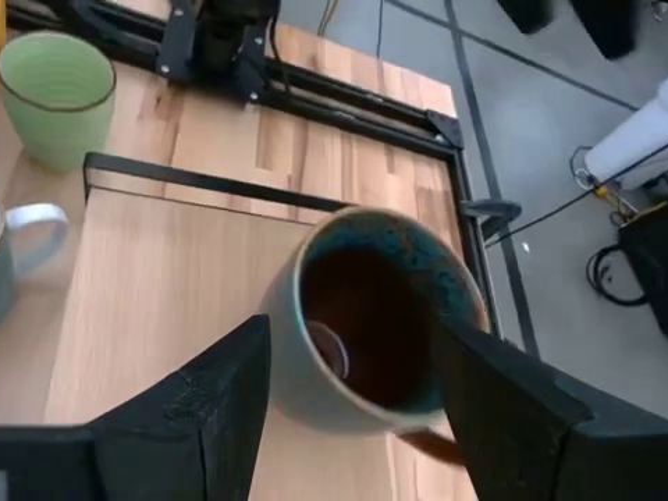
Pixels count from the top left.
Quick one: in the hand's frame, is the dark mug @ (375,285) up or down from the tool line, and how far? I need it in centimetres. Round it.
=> down by 5
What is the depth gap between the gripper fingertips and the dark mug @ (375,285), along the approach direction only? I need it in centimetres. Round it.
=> 14
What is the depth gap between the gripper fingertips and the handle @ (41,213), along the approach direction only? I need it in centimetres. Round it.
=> 21
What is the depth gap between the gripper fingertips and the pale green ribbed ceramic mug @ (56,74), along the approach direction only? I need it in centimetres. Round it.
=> 33
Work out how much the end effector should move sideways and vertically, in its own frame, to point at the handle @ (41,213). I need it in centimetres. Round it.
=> left by 20, down by 3
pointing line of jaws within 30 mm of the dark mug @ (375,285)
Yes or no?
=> no
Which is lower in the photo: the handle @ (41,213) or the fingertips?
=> the fingertips
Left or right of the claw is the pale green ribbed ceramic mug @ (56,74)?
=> left
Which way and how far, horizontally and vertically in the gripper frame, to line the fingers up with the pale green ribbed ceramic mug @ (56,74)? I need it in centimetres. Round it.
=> left by 24, up by 6
